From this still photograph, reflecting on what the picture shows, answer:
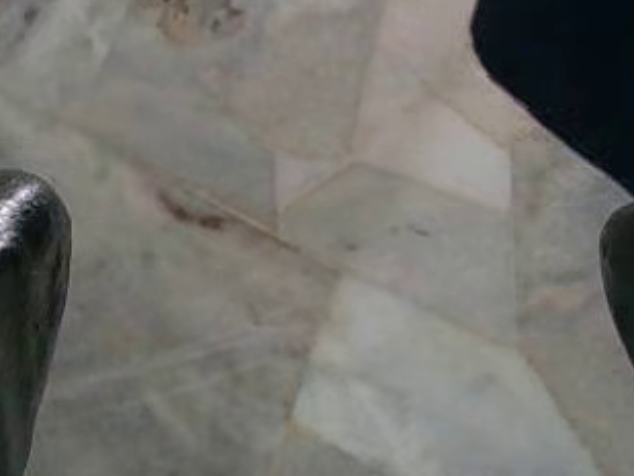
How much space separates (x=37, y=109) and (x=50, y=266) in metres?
0.905

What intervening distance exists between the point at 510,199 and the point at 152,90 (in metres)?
0.415

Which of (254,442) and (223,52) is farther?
(223,52)

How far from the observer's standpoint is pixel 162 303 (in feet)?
2.720

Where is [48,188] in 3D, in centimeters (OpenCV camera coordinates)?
(-3.1, -0.6, 9.6)

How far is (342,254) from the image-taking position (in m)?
0.841

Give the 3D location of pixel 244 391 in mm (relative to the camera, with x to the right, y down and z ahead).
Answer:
(-68, 143, 788)

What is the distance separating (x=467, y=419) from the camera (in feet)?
2.517

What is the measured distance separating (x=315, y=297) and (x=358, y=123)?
0.206 metres

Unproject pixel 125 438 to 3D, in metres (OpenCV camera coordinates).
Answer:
(-0.176, 0.184, 0.776)

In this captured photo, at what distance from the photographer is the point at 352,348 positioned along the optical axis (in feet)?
2.625

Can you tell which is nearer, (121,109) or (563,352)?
(563,352)

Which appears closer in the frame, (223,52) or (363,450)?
(363,450)

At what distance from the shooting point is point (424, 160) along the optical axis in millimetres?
882

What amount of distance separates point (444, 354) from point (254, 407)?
184 millimetres

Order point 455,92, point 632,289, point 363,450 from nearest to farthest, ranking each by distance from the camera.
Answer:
point 632,289 → point 363,450 → point 455,92

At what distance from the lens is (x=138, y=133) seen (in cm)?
91.4

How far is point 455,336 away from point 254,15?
1.479 ft

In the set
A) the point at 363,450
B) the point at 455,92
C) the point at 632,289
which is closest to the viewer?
the point at 632,289

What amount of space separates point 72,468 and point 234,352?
0.179 m

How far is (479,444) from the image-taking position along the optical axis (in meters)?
0.757

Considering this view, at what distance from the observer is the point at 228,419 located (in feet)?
2.552

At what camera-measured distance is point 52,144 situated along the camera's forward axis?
91.5 cm
